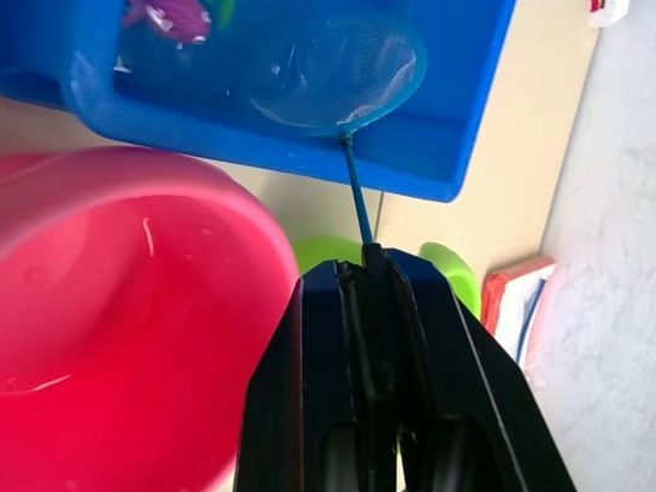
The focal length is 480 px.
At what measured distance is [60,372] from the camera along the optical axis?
18.3 cm

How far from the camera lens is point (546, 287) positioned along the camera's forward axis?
0.647 meters

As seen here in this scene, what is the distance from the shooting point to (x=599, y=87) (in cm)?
56.9

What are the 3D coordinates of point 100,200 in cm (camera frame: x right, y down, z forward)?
(-4.9, -1.0, 10.3)

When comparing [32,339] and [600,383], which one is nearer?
[32,339]

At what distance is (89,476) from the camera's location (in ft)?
0.516

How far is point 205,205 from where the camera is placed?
5.39 inches

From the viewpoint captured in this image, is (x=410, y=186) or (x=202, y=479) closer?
(x=202, y=479)

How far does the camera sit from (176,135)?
5.08 inches

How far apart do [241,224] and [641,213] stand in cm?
58.7

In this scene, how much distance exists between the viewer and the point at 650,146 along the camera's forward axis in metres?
0.548

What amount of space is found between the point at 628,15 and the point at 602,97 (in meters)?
0.089

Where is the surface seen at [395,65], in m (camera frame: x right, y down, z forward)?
(0.025, -0.067, 0.178)

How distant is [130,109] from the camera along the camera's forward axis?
0.117 m

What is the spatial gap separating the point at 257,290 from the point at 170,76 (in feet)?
0.288

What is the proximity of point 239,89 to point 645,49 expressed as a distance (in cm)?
53.1

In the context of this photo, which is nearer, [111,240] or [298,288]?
[298,288]
